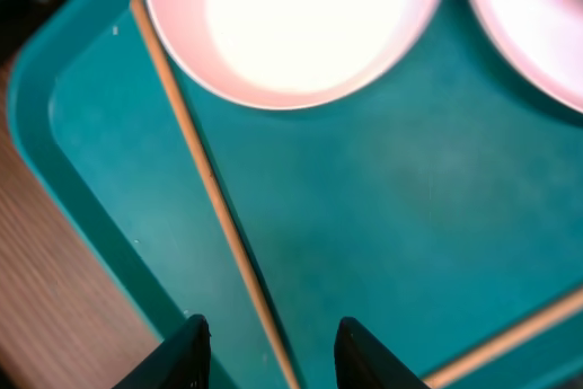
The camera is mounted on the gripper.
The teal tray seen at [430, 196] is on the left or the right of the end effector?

Right.

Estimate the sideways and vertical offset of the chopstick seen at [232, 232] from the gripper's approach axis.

Left: 2.2 cm, then down: 3.2 cm.

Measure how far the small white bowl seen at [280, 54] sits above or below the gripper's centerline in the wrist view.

Up: 6.2 cm.

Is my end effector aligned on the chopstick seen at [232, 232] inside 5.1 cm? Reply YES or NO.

YES.

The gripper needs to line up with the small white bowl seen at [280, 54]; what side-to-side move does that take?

Right: 0.4 cm.

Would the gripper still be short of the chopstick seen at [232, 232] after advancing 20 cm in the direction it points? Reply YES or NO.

NO.

